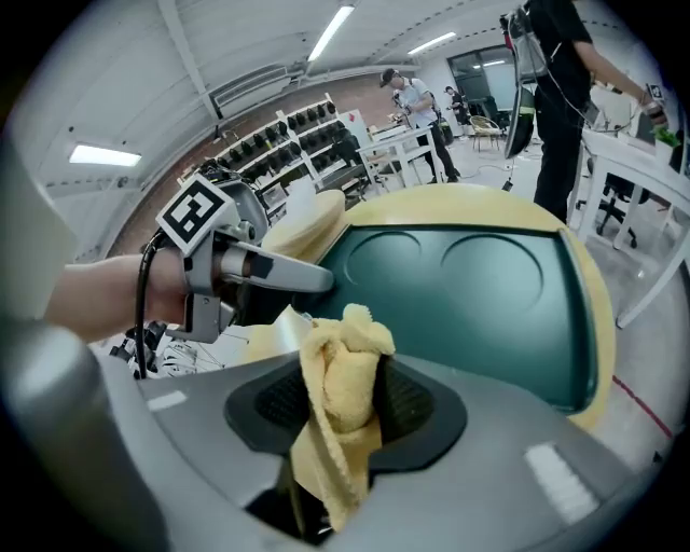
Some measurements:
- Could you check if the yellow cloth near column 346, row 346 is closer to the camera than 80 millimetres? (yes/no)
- yes
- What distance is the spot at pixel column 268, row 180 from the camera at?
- 2584 millimetres
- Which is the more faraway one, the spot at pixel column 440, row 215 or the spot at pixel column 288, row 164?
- the spot at pixel column 288, row 164
